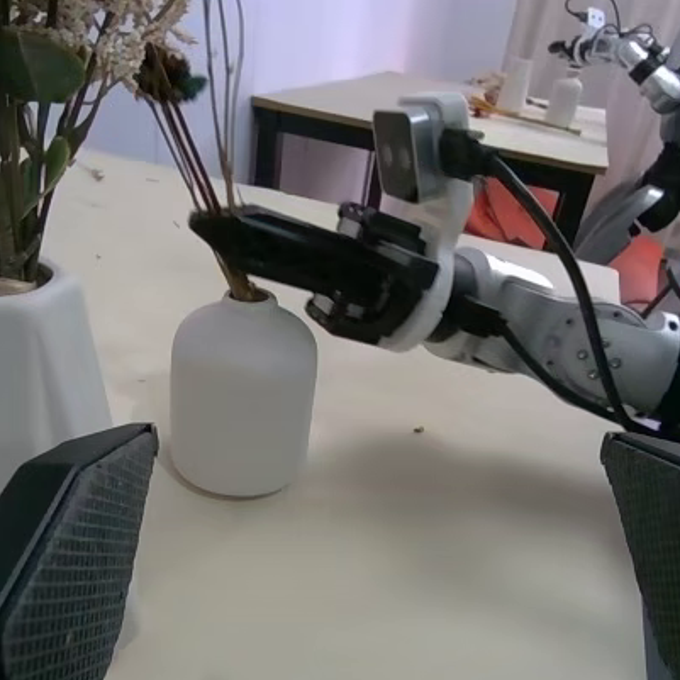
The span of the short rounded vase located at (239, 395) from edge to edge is 70 millimeters.
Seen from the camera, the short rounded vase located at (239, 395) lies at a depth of 308 millimeters.
